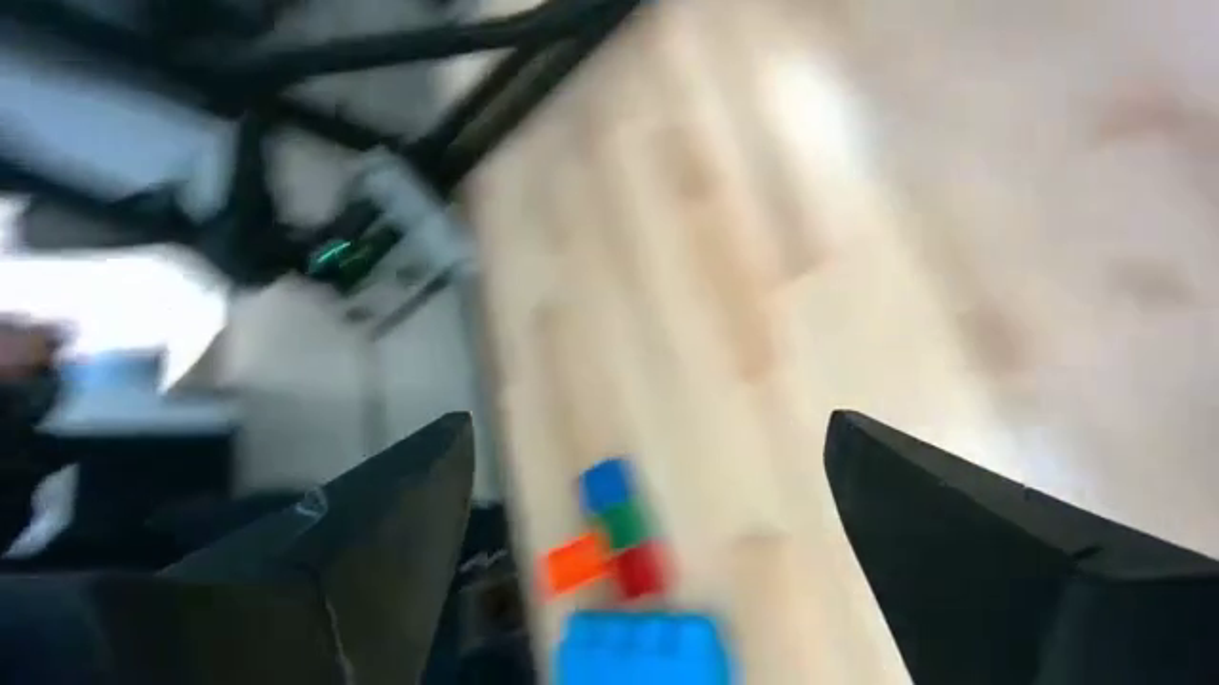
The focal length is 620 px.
Would you say the red block at [637, 562] is wider than 0.07 m? (yes/no) no
How must the red block at [637, 562] translate in the camera frame (left/right, up/down, forward/back) to arrive where the green block at [623, 526] is? left: 0.009 m; up: 0.021 m; forward: 0.012 m
